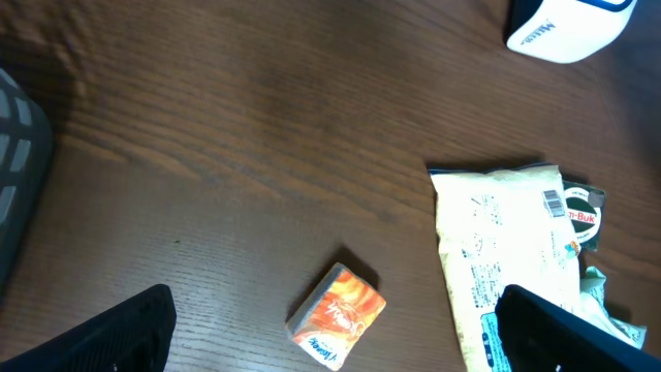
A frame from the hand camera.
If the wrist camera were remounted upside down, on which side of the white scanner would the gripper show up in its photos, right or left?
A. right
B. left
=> A. right
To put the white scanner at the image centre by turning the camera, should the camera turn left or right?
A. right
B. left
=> A. right
